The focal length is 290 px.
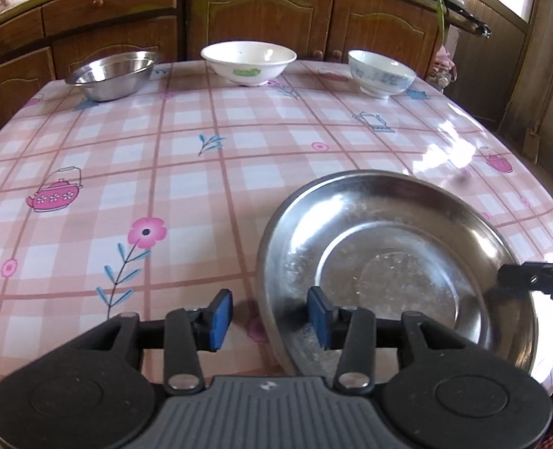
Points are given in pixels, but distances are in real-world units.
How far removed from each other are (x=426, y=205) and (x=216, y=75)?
410mm

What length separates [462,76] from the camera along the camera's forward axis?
139.2cm

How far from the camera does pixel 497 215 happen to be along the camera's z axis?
0.888 ft

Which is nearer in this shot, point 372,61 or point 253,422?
point 253,422

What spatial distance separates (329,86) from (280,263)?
41.6 centimetres

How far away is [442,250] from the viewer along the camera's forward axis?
8.07 inches

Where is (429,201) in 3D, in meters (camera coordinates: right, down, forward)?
(0.130, -0.020, 0.219)

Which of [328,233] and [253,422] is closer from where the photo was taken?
[253,422]

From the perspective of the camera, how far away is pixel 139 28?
21.68 inches

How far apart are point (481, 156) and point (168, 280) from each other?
0.465m

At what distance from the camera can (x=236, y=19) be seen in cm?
59.6

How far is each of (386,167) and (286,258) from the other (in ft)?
0.609

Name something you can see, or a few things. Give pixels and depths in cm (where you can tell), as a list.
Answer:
- steel bowl [111, 76]
- white bowl [247, 62]
- checked tablecloth [178, 183]: 25.0 cm
- blue-patterned bowl [381, 72]: 40.2 cm
- steel plate [395, 272]: 19.2 cm

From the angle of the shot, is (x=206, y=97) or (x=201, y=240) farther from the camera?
(x=206, y=97)

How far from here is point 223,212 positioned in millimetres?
231

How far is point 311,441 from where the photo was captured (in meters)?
0.042

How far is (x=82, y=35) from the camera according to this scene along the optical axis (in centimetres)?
50.5

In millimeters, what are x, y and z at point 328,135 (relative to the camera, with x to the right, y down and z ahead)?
(63, -109, 335)
